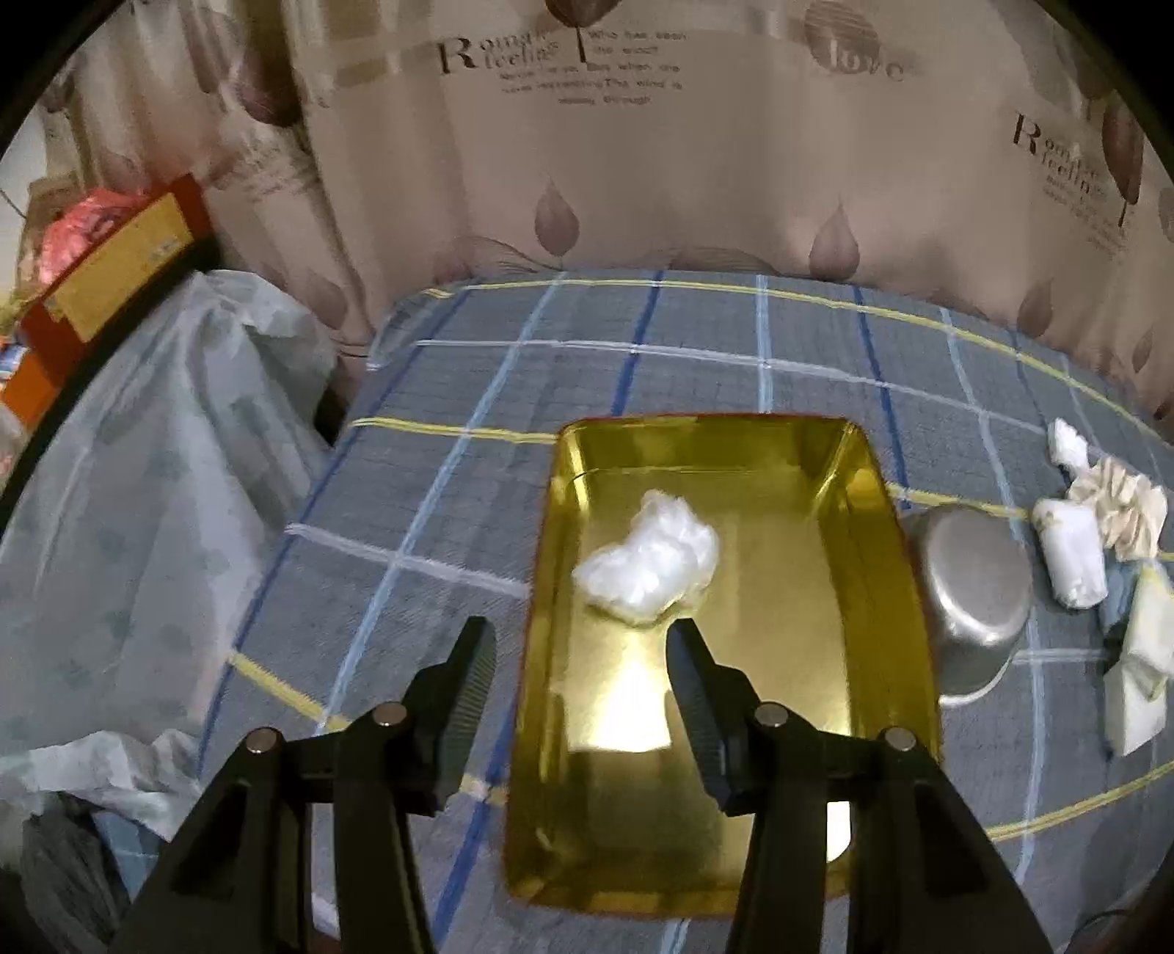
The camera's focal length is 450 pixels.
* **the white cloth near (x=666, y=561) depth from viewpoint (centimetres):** 20.7
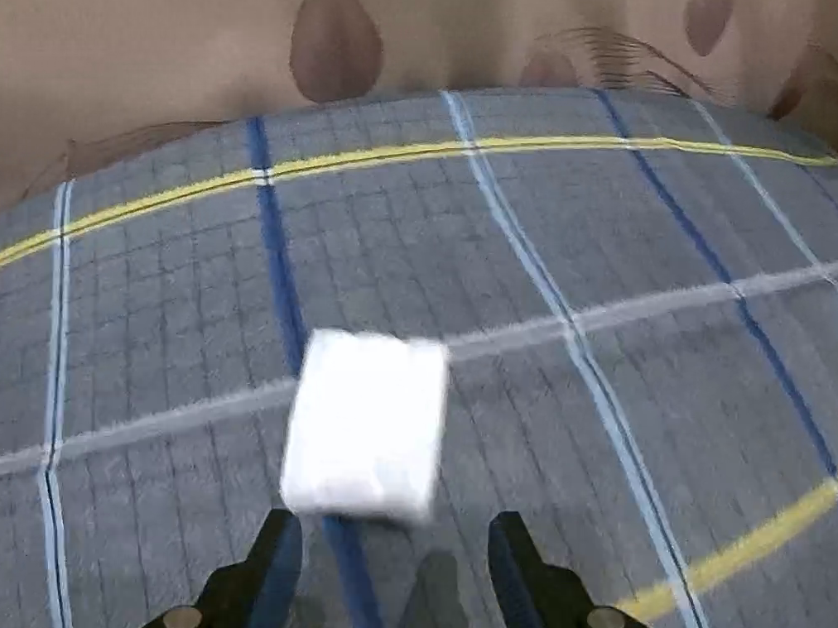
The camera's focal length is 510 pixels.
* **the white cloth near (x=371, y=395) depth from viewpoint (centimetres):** 15.5
